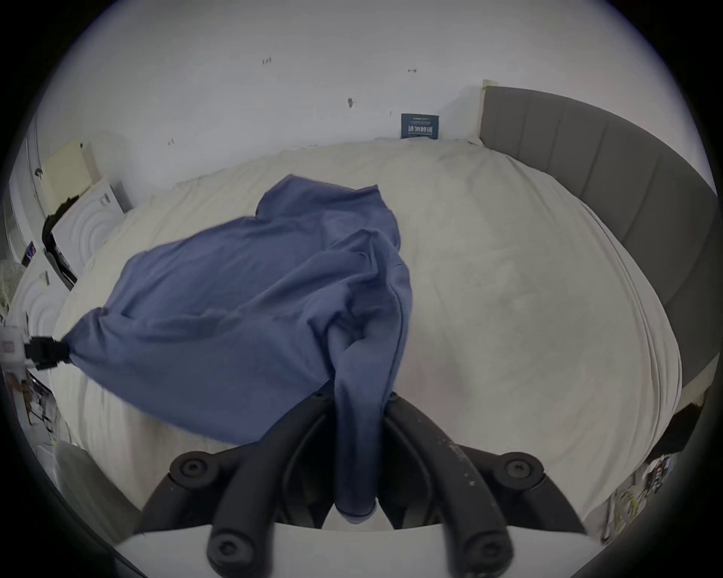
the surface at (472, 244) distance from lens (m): 0.260
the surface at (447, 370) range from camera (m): 0.169
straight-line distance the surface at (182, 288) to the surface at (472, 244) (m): 0.402
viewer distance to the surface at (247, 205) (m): 0.388
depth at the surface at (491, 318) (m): 0.194
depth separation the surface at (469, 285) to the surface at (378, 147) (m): 0.408
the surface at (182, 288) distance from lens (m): 0.227
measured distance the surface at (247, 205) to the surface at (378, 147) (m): 0.495
